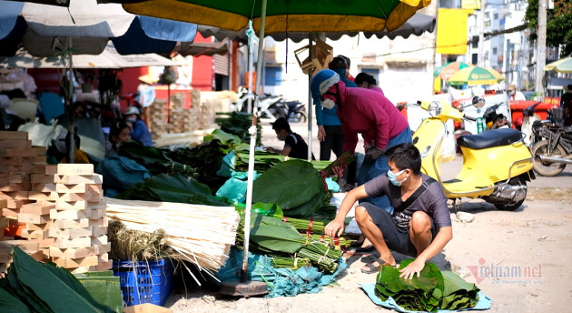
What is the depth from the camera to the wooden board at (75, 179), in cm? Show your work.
Edge pixels: (53, 179), (102, 179)
Real span across the line of sight ≈ 30.5 cm
Span in pixels = 102 − 53 = 49 px
Focal length ≈ 680 px
Depth = focal length × real span ÷ span in pixels = 680 × 30.5 ÷ 49 = 423.3 cm
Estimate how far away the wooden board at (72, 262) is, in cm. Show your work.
Edge pixels: (53, 262), (98, 259)
Real span across the line of sight ≈ 27.9 cm
Span in pixels = √((98 − 53)² + (262 − 259)²) = 45 px
Depth = focal length × real span ÷ span in pixels = 680 × 27.9 ÷ 45 = 421.6 cm
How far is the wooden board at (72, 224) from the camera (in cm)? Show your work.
Edge pixels: (51, 225), (89, 222)
Real span across the line of sight ≈ 23.9 cm
Span in pixels = √((89 − 51)² + (225 − 222)²) = 38 px
Depth = focal length × real span ÷ span in pixels = 680 × 23.9 ÷ 38 = 427.7 cm
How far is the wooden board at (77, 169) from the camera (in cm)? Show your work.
Edge pixels: (56, 169), (93, 169)
Real span across the line of sight ≈ 23.3 cm
Span in pixels = 93 − 56 = 37 px
Depth = focal length × real span ÷ span in pixels = 680 × 23.3 ÷ 37 = 428.2 cm
